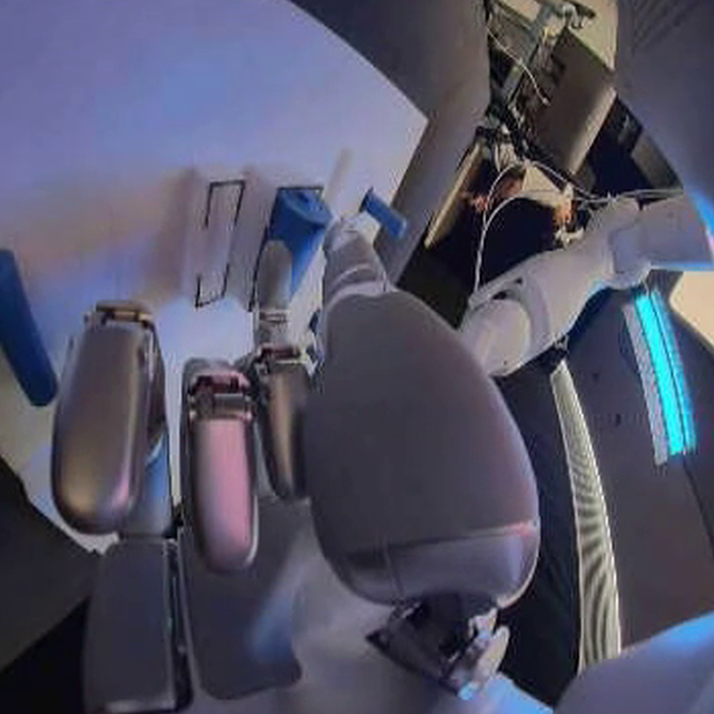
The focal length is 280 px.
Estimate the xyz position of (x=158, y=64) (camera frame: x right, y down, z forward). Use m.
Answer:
(-0.060, -0.074, 0.051)

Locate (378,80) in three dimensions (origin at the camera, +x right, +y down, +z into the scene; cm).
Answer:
(2.0, -15.1, 15.1)

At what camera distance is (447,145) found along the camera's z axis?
15.93 inches

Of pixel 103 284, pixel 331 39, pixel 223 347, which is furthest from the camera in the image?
pixel 223 347

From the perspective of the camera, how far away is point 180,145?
0.249ft

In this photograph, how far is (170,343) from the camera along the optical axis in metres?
0.132

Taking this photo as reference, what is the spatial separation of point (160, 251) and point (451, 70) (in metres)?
0.345

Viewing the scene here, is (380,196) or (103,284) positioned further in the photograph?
(380,196)

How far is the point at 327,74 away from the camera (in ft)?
0.373

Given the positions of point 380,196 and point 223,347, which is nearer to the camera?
point 223,347

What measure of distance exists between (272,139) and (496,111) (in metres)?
0.886

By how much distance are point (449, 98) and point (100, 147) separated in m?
0.387

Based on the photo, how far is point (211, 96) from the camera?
74 mm

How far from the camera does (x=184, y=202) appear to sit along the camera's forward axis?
0.093 meters

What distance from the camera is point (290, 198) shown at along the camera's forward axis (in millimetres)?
119

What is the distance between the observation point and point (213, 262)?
0.369 feet

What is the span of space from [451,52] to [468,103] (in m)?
0.189
